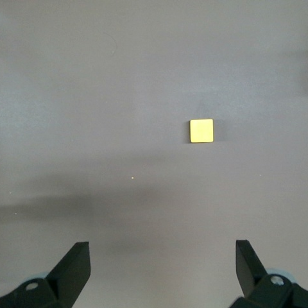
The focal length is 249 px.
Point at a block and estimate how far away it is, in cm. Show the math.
Location: (201, 130)
Edges: (189, 131), (213, 131)
Span in the image = 213 - 189 = 24 px
Physical span: about 5.4 cm
Distance from the camera = focal length * physical span / span in the image = 249 * 5.4 / 24 = 56.0 cm
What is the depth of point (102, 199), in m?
0.618
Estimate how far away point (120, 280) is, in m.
0.648
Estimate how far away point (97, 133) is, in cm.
59.6
